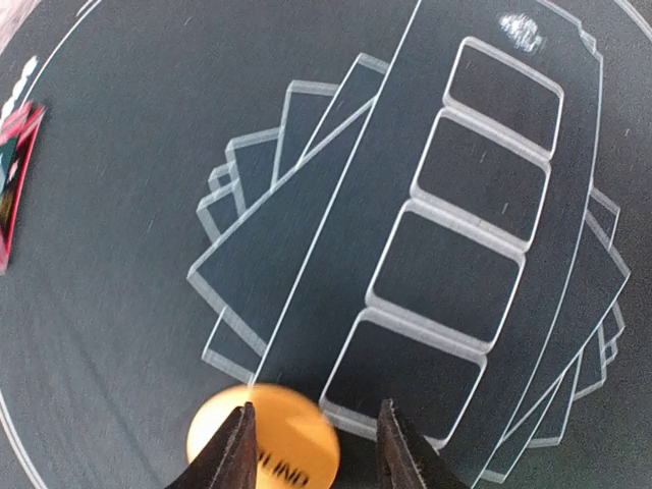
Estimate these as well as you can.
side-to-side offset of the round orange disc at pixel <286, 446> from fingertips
My estimate is 0.9 centimetres left.

